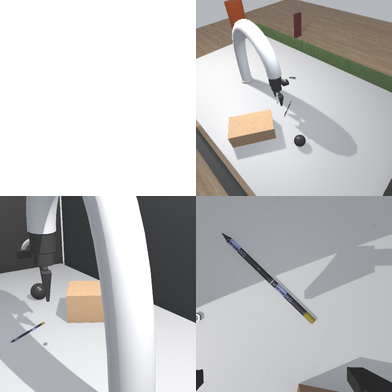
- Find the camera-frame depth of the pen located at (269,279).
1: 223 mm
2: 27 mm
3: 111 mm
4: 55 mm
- 1
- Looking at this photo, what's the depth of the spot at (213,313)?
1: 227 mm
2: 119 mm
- 1
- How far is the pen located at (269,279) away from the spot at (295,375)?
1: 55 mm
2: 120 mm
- 2
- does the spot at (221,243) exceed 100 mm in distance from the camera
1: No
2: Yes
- 2
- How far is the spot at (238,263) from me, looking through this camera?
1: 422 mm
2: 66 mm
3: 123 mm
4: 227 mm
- 4
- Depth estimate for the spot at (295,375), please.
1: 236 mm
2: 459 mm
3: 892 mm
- 1
